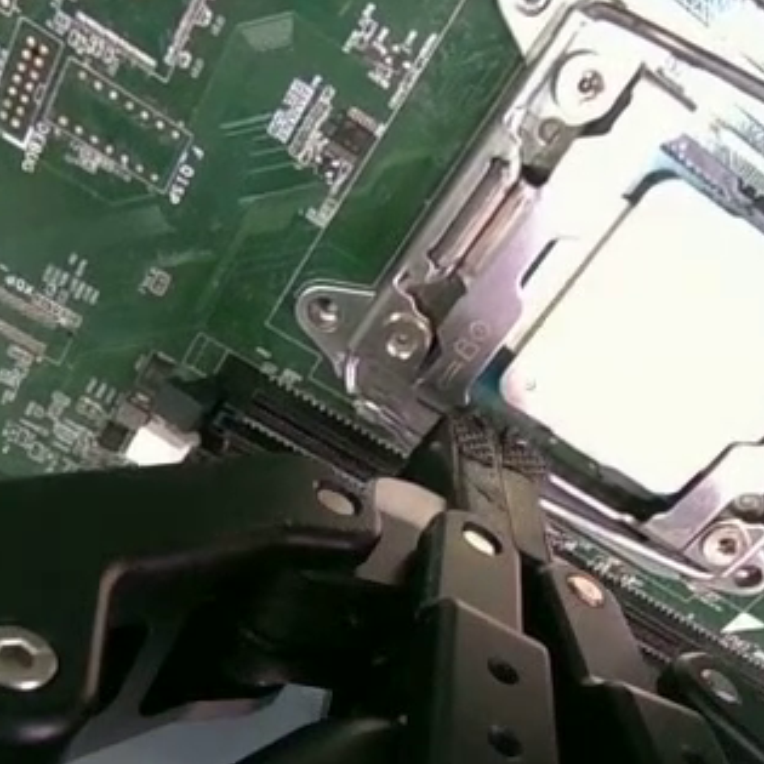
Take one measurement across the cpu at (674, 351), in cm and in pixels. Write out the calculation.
Physical size ≈ 4.4 cm
Edges: (598, 460), (761, 228)
Size in pixels = sqrt((761 - 598)^2 + (460 - 228)^2) = 284 px
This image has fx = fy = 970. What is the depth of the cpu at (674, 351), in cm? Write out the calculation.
Distance = focal length * physical size / size in pixels = 970 * 4.4 / 284 = 15.0 cm
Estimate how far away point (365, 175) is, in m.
0.14
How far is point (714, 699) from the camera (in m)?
0.11
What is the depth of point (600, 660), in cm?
10.9
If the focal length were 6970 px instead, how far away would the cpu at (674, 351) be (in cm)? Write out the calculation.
Distance = focal length * physical size / size in pixels = 6970 * 4.4 / 284 = 108.0 cm
